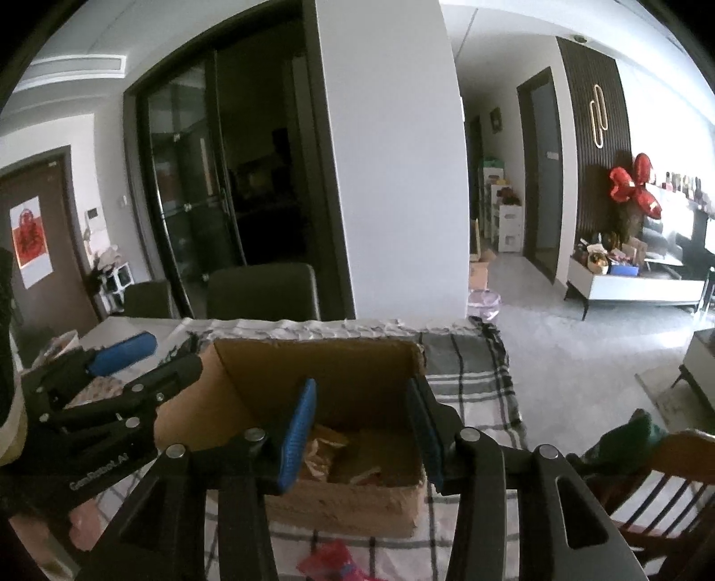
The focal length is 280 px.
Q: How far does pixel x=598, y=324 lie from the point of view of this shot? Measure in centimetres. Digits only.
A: 152.4
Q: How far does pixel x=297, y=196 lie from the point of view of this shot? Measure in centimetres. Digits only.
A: 143.8
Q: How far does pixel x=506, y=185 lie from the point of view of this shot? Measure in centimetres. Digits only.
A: 296.1
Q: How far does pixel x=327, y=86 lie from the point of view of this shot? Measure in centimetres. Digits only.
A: 94.4
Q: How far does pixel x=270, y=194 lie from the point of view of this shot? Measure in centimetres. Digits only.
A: 142.8
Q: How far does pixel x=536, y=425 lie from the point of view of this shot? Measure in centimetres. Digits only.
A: 100.4
